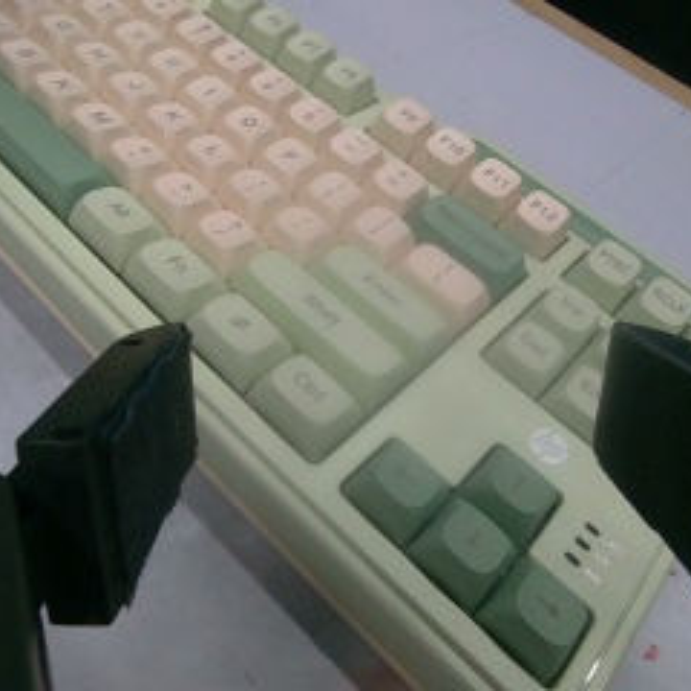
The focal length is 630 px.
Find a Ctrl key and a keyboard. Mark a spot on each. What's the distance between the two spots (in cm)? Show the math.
Ctrl key: at (300, 398), depth ≈ 14.1 cm
Keyboard: at (185, 162), depth ≈ 18.4 cm
Gap in the image plane ≈ 7.6 cm
Depth gap = 18.4 − 14.1 = 4.3 cm
Straight-line distance = √(gap in the image plane² + depth gap²) = √(7.6² + 4.3²) = 8.7 cm
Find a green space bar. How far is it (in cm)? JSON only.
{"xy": [10, 125], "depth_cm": 17.4}
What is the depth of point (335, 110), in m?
0.22
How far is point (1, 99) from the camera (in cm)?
18.0
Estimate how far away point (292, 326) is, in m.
0.16
